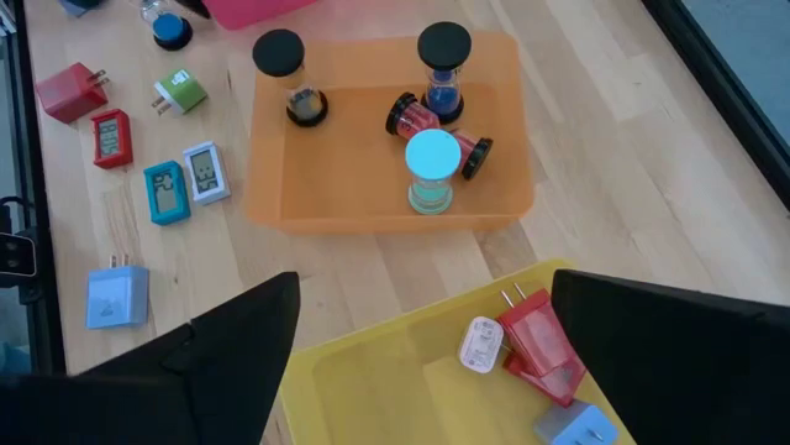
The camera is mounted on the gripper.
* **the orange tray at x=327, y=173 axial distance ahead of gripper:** 32.2 centimetres.
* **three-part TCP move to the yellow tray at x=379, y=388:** 2.2 centimetres left, 21.3 centimetres down, 19.1 centimetres forward.
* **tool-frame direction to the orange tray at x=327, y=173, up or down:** Down.
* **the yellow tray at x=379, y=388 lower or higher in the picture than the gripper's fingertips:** Lower.
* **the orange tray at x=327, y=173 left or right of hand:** Left.
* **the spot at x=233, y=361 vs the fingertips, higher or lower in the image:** Lower.
